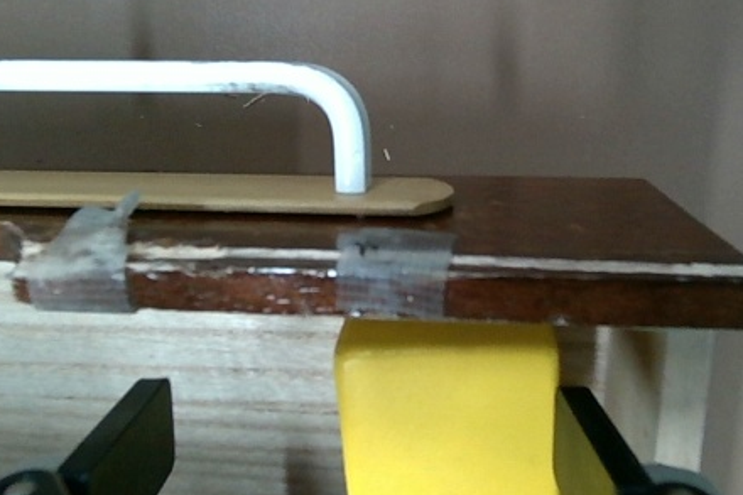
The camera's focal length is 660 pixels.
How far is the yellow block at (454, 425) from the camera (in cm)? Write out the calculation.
Physical size: about 4.8 cm
Opposite edges: (342, 427), (553, 425)
Size in the image = sqrt((553 - 342)^2 + (427 - 425)^2) = 211 px
Depth = focal length * physical size / size in the image = 660 * 4.8 / 211 = 15.0 cm
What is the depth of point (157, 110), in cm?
31.5
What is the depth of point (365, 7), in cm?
29.5
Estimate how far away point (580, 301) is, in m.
0.116
